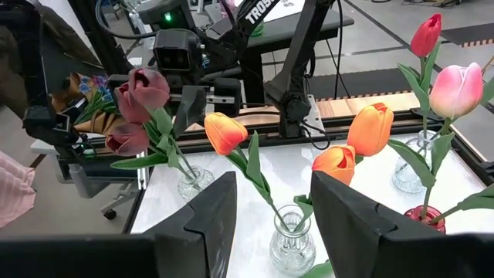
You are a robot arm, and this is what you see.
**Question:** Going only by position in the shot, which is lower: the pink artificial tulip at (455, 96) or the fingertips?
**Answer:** the fingertips

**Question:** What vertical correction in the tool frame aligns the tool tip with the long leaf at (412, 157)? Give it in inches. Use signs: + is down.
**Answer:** 2.0

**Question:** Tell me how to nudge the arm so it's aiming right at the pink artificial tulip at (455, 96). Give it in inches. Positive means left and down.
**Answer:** -6.1, -0.7

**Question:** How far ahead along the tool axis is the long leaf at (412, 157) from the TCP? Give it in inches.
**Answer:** 5.5

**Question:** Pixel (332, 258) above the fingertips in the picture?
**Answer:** no

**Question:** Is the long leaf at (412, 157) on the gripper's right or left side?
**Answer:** right

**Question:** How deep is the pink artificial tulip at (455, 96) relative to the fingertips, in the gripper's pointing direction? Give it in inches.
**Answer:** 4.2

